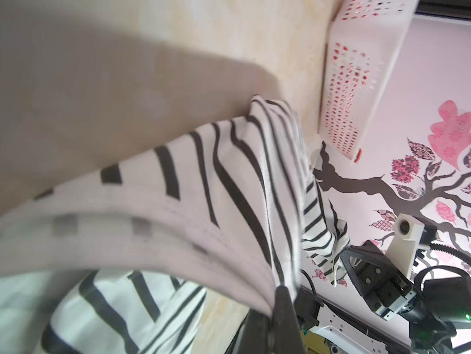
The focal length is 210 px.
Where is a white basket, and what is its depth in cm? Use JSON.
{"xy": [369, 28], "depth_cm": 28.4}
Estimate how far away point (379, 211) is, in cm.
74.0
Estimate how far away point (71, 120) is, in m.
0.072
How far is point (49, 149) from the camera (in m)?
0.070
